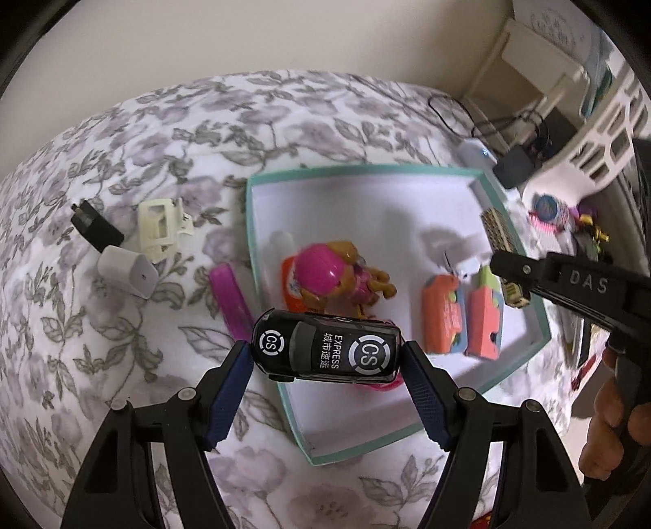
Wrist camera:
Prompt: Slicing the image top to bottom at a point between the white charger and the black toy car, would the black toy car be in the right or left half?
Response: Right.

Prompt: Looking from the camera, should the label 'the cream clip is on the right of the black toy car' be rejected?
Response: Yes.

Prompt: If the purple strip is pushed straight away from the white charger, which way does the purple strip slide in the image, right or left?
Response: Right.

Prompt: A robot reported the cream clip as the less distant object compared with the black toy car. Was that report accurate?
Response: No.

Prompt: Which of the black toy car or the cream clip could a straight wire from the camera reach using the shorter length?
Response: The black toy car.

